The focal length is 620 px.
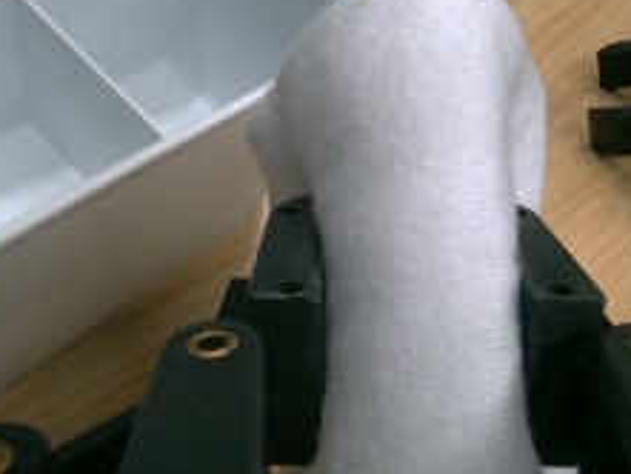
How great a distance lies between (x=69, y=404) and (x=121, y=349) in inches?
0.76

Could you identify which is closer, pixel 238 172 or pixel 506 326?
pixel 506 326

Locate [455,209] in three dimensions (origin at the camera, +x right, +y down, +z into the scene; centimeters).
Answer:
(1.9, -0.4, 8.2)

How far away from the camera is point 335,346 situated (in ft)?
0.27

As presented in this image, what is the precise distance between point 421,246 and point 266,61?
132mm

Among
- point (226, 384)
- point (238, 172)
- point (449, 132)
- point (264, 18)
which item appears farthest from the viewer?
point (264, 18)

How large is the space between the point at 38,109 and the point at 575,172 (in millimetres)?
219

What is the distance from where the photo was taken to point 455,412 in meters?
0.07

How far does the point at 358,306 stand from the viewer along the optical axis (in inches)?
3.18

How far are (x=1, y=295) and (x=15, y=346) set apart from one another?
0.03 meters

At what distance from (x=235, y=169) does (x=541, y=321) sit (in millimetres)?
102

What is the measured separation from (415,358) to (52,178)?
15.8cm

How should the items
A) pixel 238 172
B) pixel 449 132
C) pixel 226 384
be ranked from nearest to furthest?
1. pixel 226 384
2. pixel 449 132
3. pixel 238 172

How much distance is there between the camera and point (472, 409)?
0.239 feet

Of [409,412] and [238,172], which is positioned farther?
[238,172]

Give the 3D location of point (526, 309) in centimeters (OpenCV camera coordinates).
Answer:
(2.7, 0.9, 7.7)

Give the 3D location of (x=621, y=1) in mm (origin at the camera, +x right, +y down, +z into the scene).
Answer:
(189, -146, 367)

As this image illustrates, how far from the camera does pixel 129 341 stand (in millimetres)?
181

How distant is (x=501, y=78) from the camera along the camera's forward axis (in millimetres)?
91

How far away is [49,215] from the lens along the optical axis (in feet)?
0.35

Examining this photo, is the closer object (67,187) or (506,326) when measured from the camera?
(506,326)

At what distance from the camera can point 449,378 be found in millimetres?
74

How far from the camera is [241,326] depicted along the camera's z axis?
0.238 feet
